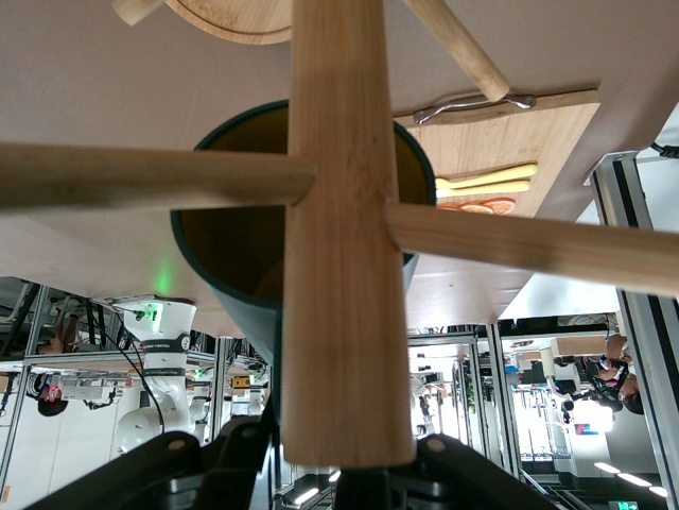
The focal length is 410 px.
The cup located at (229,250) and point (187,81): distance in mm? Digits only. 291
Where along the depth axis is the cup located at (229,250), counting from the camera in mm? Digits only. 154
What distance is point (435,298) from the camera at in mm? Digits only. 1236
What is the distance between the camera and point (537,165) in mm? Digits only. 493
